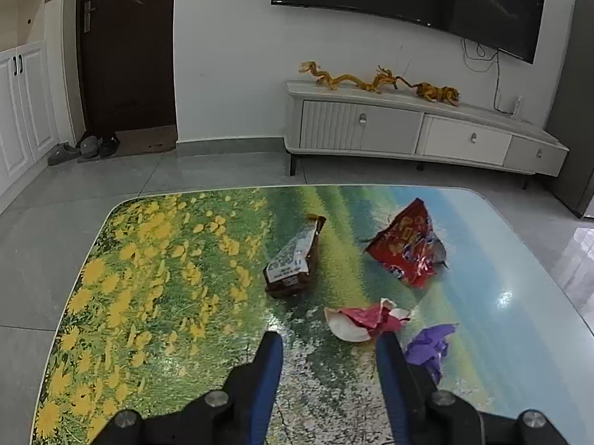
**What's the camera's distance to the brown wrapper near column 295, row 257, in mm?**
About 270 mm.

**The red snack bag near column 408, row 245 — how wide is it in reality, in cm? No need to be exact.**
About 6 cm.

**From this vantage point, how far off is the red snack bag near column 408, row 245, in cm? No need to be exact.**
About 30 cm.

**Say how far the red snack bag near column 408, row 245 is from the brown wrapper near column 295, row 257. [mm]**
About 111 mm.

